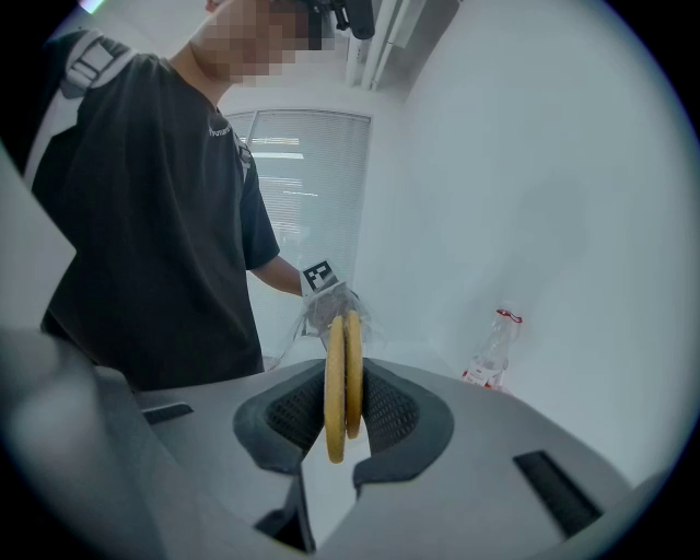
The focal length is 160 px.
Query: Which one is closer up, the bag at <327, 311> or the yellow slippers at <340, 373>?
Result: the yellow slippers
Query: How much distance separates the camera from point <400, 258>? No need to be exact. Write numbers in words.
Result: nine hundred ninety-three millimetres
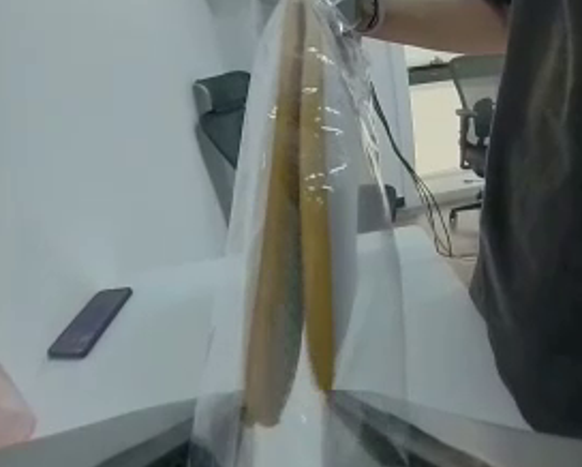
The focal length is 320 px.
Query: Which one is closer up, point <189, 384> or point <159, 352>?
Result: point <189, 384>
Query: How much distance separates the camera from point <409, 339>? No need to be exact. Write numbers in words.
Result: three hundred thirty-five millimetres
